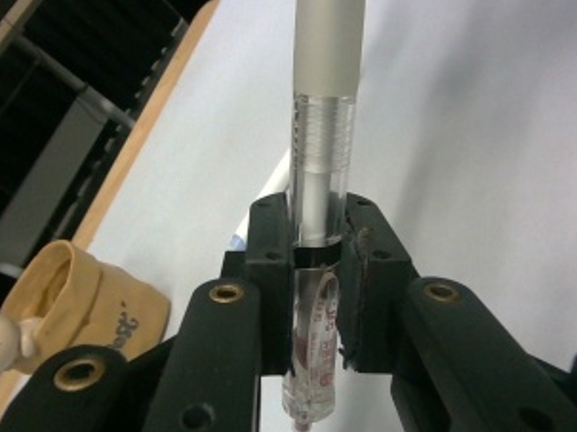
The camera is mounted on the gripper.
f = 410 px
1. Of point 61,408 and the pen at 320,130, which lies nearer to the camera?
Point 61,408 is closer.
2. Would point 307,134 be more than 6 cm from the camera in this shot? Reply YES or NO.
YES
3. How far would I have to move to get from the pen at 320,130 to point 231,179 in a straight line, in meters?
0.241 m or so.
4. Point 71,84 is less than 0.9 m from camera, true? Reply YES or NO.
NO
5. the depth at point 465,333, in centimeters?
The depth is 6.2 cm.
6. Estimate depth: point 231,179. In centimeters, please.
I'd say 31.3 cm.
